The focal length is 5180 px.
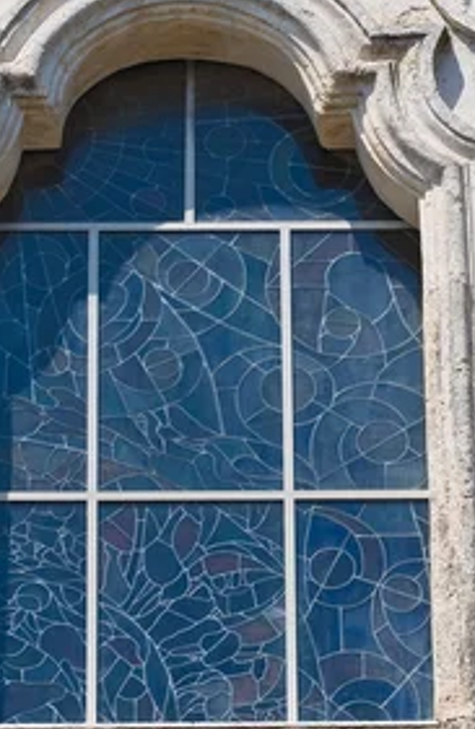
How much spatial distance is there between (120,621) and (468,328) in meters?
1.33

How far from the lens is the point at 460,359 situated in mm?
15073

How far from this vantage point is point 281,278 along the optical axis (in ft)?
50.9

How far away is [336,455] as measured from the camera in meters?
15.3

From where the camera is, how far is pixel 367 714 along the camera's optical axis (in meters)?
14.9

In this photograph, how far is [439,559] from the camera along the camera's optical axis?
48.7 ft

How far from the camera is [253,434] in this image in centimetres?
1530

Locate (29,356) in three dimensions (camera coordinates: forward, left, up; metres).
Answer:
(15.43, 0.62, 0.02)

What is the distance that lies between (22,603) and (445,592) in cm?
125

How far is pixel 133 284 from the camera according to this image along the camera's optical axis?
15.6m

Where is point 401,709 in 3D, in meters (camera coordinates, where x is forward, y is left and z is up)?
(14.91, -0.47, -0.99)

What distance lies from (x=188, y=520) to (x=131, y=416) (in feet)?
1.25

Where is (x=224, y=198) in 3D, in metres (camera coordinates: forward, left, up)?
(15.67, 0.04, 0.50)

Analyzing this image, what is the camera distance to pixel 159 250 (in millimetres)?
15596

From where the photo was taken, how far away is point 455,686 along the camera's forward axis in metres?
14.6

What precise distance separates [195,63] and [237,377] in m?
1.08

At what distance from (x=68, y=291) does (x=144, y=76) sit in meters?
0.78

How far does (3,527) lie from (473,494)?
4.57ft
